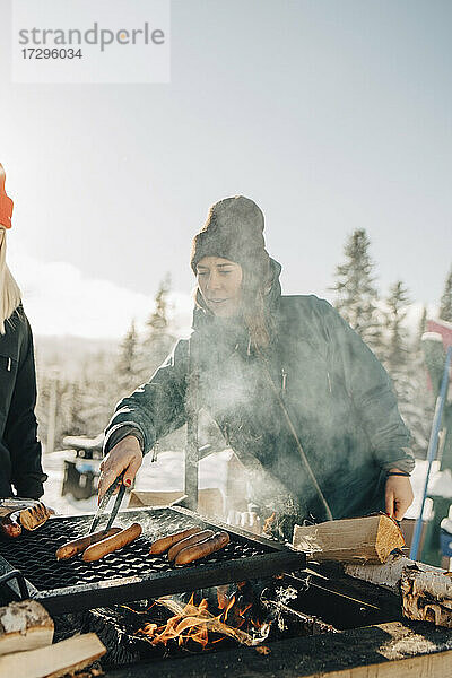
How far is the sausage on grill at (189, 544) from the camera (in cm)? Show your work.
Edges: (168, 558), (210, 530)
Actual span ≈ 17.6 cm
Span in the image = sqrt((210 - 168)^2 + (558 - 530)^2) = 50 px
Focal length ≈ 550 px
Depth = focal length * actual span / span in the image = 550 * 17.6 / 50 = 193.6 cm
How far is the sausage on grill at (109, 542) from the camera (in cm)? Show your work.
Edges: (82, 559), (142, 528)
Actual span ≈ 22.8 cm
Span in the image = sqrt((142 - 82)^2 + (559 - 528)^2) = 68 px
Depth = focal length * actual span / span in the image = 550 * 22.8 / 68 = 184.4 cm
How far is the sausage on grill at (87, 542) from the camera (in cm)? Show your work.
Edges: (55, 556), (120, 529)
Actual span ≈ 23.7 cm
Span in the image = sqrt((120 - 55)^2 + (556 - 529)^2) = 70 px
Depth = focal length * actual span / span in the image = 550 * 23.7 / 70 = 186.2 cm
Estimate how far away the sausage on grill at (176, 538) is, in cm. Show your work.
Edges: (151, 554), (195, 527)
Actual span ≈ 18.4 cm
Span in the image = sqrt((195 - 151)^2 + (554 - 527)^2) = 52 px
Depth = focal length * actual span / span in the image = 550 * 18.4 / 52 = 194.6 cm
